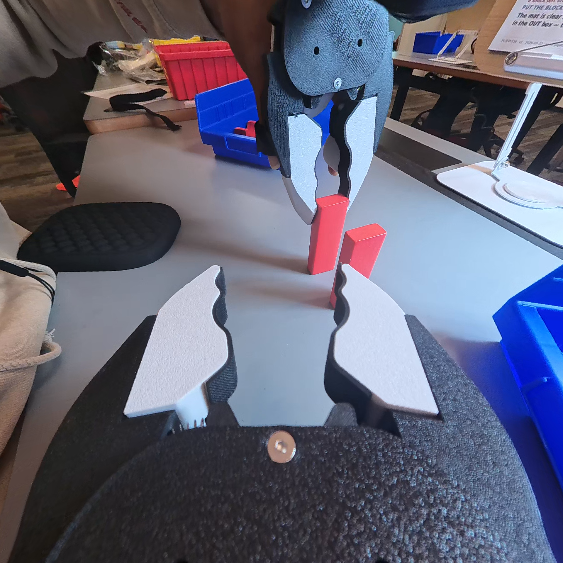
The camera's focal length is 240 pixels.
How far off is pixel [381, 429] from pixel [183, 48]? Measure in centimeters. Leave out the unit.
112.1
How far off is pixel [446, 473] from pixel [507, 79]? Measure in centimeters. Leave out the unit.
187.6
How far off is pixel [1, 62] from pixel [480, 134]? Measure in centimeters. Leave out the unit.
194.9
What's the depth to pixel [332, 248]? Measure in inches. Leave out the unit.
9.9
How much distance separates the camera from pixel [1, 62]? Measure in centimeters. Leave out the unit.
21.2
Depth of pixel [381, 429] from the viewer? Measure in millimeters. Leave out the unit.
65
